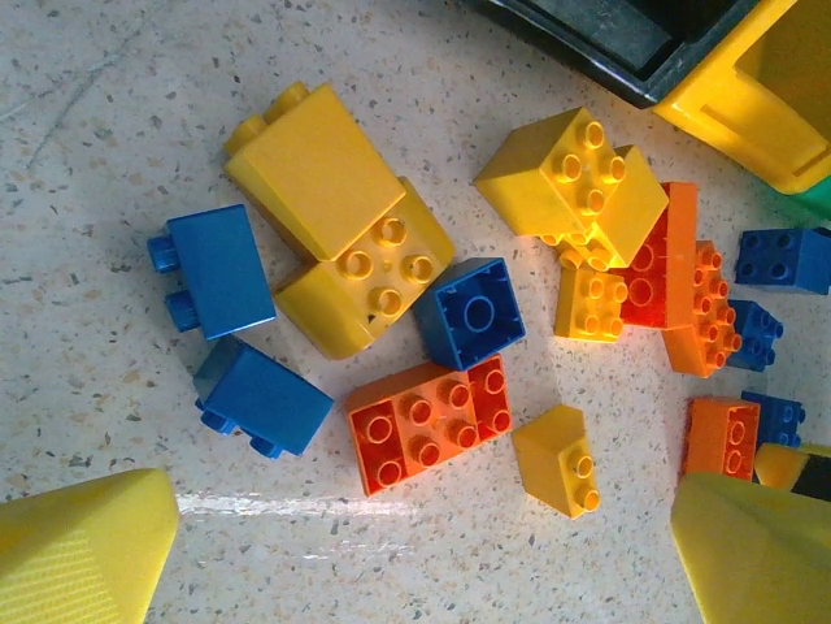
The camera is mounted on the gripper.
Up or down in the image: which way must the blue brick at x=469, y=319 move to reach the yellow lego at x=555, y=460?
down
Which horizontal direction does the blue lego at x=209, y=246 take toward the yellow lego at x=555, y=460 in this image, right or left?
right
camera frame: the location of the blue lego at x=209, y=246 relative to the blue brick at x=469, y=319, as left/right, up/down, forward/back distances? [centimeters]
left: 7.2, then up: 1.9, then back: 5.7
Is the 8.6 centimeters finger gap wide enough to fit the blue brick at x=469, y=319?
yes
The yellow lego at x=555, y=460 is fixed. To meet it, should the blue lego at x=209, y=246 go farther from the camera or closer to the camera? Reply with one of those two words.
farther
